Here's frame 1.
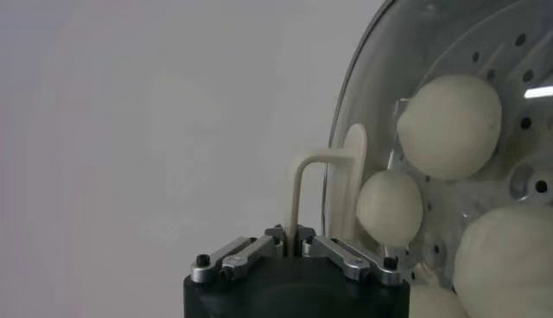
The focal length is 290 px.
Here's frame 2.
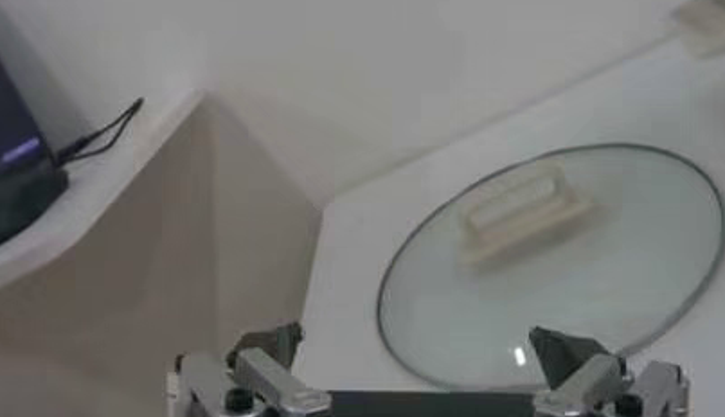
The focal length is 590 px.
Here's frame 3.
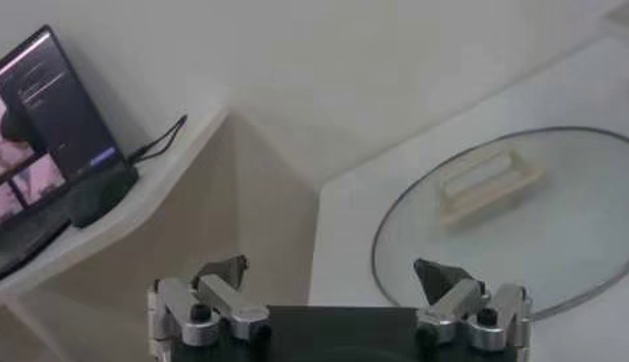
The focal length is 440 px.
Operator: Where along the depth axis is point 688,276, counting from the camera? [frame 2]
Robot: Somewhere near 37.0 cm.
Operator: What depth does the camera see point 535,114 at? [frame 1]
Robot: Roughly 16.2 cm from the viewpoint.
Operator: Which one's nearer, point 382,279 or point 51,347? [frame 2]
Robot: Looks like point 382,279.
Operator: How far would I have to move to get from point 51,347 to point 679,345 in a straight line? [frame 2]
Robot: Somewhere around 88.0 cm.
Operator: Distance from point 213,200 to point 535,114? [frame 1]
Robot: About 43.4 cm.
